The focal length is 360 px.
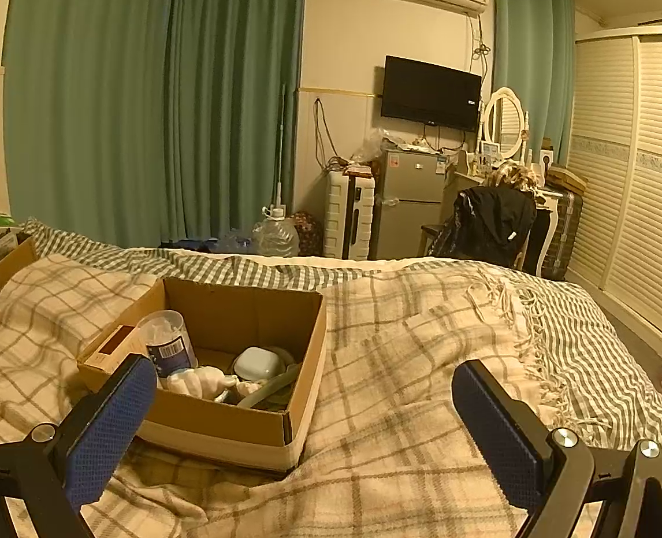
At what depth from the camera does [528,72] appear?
2.114m

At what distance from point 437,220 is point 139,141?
1.896m

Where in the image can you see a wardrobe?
(652, 167)

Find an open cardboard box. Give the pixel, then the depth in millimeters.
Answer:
(214,423), 264 millimeters

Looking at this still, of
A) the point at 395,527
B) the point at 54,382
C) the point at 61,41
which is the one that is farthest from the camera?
the point at 61,41

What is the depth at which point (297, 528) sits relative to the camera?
193 millimetres

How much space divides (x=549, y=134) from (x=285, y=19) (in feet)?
7.217

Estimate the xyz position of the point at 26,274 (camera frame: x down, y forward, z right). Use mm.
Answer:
(15, 430, -502)

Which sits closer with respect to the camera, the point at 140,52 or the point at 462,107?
the point at 140,52

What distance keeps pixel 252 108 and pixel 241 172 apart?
457 millimetres

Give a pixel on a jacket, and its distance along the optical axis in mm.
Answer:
(490, 219), 1414 mm

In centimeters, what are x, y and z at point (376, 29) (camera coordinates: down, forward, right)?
(-163.0, 202.9, 34.0)

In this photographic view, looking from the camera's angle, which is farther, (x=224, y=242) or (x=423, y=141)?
(x=423, y=141)

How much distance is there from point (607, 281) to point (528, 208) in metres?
1.355

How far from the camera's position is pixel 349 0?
1.940 meters

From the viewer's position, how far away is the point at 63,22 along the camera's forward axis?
2.627 feet

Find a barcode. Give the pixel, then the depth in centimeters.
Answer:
(170,350), 36.2 centimeters

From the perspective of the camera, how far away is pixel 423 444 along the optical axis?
273 mm

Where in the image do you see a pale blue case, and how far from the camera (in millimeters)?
(255, 362), 394 millimeters

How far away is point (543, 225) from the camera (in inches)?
86.71

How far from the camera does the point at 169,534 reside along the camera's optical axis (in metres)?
0.221

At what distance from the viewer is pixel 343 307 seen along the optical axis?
519 mm

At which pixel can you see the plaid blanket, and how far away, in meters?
(393, 445), 0.285 meters
